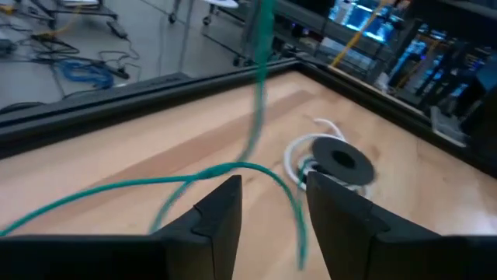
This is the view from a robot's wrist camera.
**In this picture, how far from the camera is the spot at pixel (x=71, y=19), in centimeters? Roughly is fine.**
216 cm

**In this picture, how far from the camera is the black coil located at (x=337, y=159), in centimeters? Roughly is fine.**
25 cm

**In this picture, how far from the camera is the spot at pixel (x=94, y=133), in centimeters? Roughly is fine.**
21 cm

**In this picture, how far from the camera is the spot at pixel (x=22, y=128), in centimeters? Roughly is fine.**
17 cm

